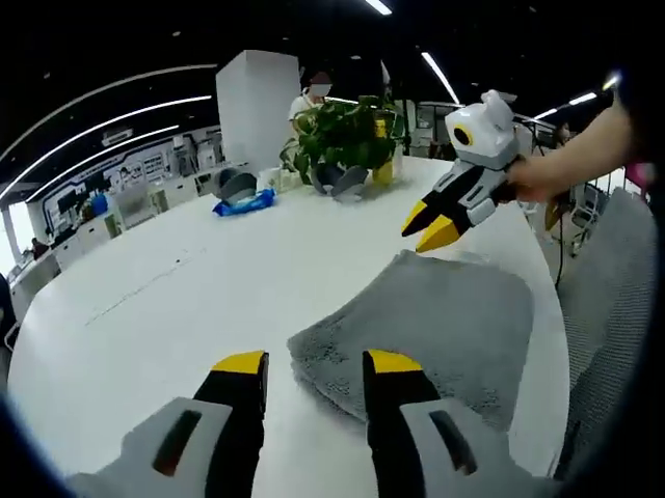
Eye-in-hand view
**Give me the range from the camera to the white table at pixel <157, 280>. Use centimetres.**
It's 29.5cm away.

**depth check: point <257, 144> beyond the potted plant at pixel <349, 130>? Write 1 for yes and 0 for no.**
1

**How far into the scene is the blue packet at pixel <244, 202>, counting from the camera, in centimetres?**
About 54.9cm from the camera.

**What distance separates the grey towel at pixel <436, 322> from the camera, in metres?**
The depth is 0.184m.

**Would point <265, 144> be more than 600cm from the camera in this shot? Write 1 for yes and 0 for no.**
0

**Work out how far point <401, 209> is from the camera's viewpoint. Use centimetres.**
Point <401, 209> sits about 47.6cm away.

